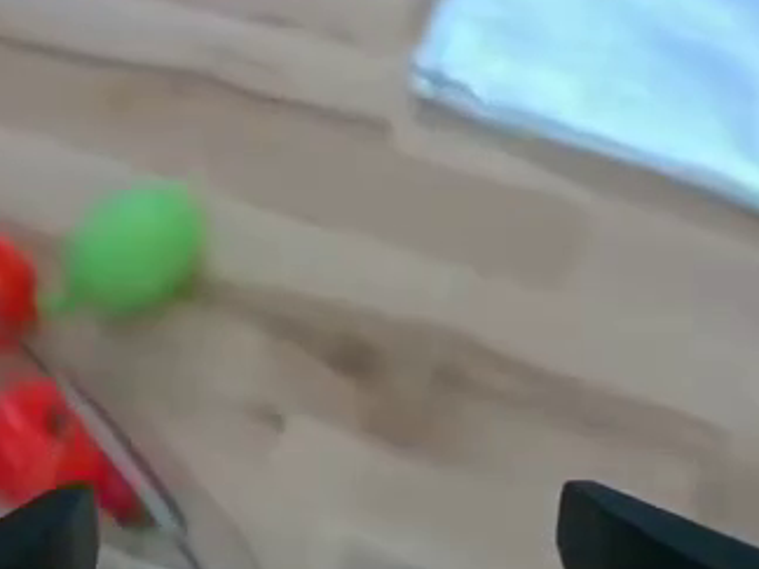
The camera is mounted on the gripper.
Teleop here, how wide is the green fruit at (137, 237) so I can set the jaws, in inches? Leave out the unit.
2.3
